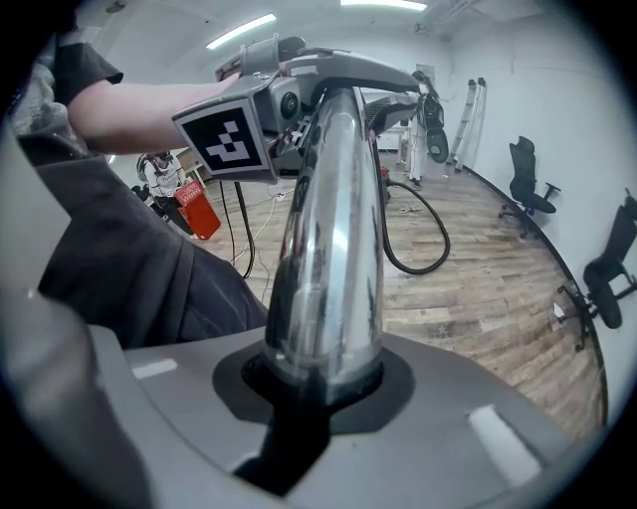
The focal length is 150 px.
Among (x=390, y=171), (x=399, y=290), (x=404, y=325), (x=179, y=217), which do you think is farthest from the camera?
(x=390, y=171)

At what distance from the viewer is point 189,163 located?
3.465 metres

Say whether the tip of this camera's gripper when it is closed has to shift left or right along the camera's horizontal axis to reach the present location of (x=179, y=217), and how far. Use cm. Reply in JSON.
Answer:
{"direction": "left", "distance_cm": 169.8}

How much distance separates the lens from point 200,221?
157.7 centimetres

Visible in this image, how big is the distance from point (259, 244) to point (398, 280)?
128.6 centimetres

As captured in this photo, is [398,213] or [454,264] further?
[398,213]

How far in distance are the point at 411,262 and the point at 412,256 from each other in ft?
0.208

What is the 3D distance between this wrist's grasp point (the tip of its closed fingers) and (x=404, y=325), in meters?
0.903

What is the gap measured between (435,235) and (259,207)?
7.088 ft

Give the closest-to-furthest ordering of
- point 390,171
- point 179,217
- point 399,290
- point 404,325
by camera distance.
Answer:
point 404,325, point 399,290, point 179,217, point 390,171

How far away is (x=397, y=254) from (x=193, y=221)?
2185 millimetres

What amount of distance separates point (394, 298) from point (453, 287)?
457 mm

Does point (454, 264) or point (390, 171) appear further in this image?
point (390, 171)

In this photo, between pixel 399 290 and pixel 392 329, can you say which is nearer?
pixel 392 329

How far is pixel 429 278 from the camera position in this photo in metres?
0.908

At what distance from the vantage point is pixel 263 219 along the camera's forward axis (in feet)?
5.875

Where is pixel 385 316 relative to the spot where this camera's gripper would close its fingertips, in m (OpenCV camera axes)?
(0.408, 0.349, 0.701)

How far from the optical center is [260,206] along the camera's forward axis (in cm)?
206.1

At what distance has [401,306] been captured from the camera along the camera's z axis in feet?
2.708

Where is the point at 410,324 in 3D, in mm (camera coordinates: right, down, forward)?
(536, 439, 740)

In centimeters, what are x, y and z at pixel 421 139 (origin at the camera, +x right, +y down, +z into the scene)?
(152.5, -162.2, 166.6)

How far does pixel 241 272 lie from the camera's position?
1228 millimetres

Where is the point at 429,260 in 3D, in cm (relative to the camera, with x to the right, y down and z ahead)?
(85.9, 9.1, 100.6)

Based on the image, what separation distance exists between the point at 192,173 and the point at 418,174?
5.751 metres

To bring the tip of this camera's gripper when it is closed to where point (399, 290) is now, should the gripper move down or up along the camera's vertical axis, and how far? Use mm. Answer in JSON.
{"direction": "down", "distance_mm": 221}

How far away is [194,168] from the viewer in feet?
11.384

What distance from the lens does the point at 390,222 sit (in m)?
1.383
